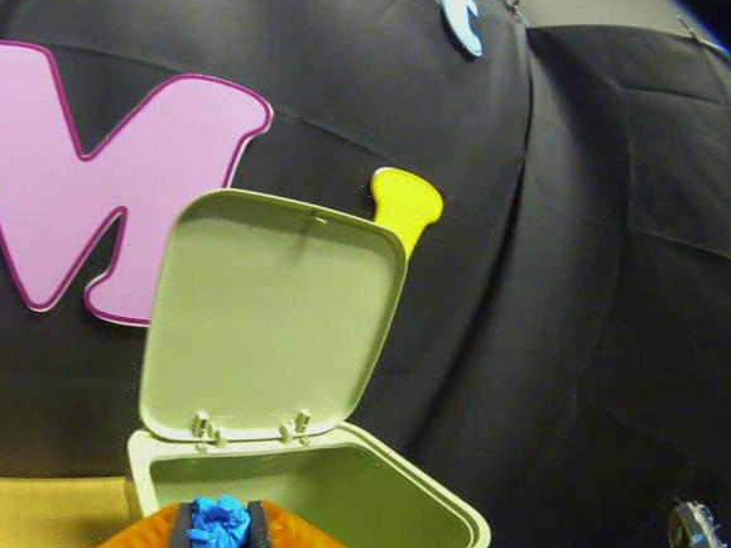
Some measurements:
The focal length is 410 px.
Tell me how far into the scene the spot at pixel (325, 547) sits, measured from the camera.
=> Depth: 9.6 cm.
Looking at this photo, what's the depth of the spot at pixel (49, 46)?
=> Estimated at 23.7 cm.
From the spot at pixel (260, 224), how far is the spot at pixel (325, 547)?
=> Approximately 20.4 cm.
Depth estimate for the spot at pixel (96, 450), please.
=> Maybe 38.7 cm.
Which is nearer in depth, the spot at pixel (381, 90) or the spot at pixel (506, 517)?
=> The spot at pixel (381, 90) sits closer.
If you measured from the camera, how much farther would the spot at pixel (362, 210) be than the spot at pixel (260, 224)?
=> By about 28.0 cm.
